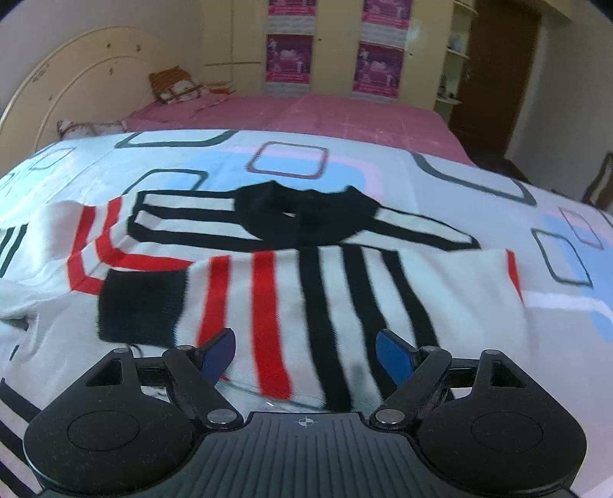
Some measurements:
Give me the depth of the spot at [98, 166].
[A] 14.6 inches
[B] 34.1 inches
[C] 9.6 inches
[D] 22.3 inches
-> [A] 14.6 inches
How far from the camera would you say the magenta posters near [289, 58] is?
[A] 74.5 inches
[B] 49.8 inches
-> [A] 74.5 inches
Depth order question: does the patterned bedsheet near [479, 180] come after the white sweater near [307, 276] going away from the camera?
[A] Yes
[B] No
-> [A] Yes
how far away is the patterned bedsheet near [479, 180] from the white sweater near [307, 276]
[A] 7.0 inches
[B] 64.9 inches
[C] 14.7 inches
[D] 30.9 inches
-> [C] 14.7 inches
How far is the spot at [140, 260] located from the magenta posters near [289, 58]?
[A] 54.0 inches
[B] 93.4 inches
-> [B] 93.4 inches
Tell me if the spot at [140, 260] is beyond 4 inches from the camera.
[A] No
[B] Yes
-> [B] Yes
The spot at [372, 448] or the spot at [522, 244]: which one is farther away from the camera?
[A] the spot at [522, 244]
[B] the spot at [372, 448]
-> [A] the spot at [522, 244]
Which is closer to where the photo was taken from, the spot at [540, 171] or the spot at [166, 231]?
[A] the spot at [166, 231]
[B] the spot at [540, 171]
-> [A] the spot at [166, 231]
